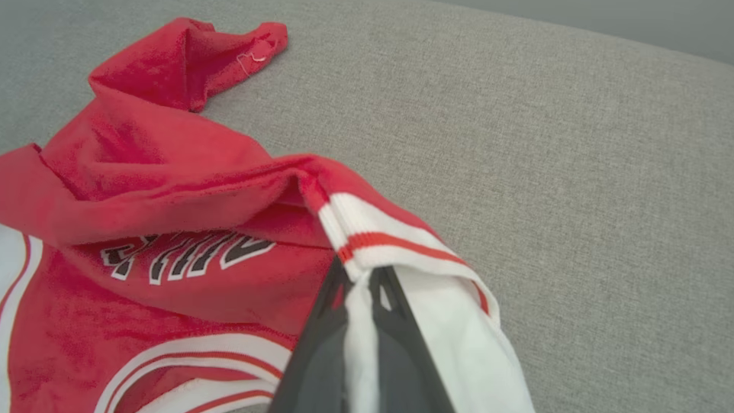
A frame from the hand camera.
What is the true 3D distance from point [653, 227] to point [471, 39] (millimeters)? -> 192 mm.
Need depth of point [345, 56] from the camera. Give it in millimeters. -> 302 mm.
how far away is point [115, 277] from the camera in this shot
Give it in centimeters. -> 17.4 cm.
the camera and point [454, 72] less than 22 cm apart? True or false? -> False.
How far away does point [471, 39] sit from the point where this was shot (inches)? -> 12.4 in.
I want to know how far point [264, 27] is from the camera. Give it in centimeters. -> 29.7 cm.
